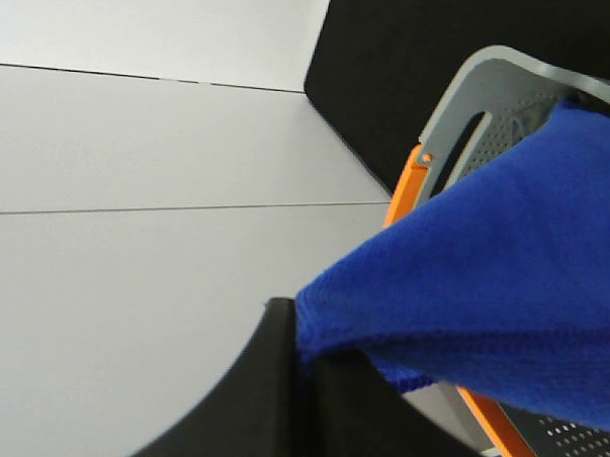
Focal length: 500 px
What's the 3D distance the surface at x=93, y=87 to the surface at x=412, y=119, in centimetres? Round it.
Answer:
60 centimetres
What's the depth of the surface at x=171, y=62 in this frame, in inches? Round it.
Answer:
40 inches
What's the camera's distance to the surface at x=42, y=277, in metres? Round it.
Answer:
0.58 metres
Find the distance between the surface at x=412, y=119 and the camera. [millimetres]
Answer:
791 millimetres
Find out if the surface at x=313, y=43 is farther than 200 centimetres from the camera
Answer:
nope
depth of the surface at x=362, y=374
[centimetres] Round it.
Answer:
8 centimetres
